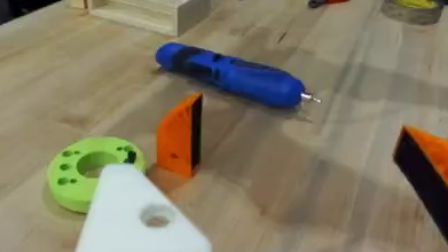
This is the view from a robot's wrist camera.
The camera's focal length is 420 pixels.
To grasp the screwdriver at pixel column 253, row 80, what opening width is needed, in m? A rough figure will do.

A grasp on the screwdriver at pixel column 253, row 80 requires a jaw opening of about 0.04 m.

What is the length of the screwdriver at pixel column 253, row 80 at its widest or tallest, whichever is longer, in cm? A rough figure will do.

Along its longest axis, the screwdriver at pixel column 253, row 80 measures 22 cm.

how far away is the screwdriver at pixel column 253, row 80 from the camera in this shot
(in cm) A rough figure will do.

The screwdriver at pixel column 253, row 80 lies at roughly 50 cm from the camera.

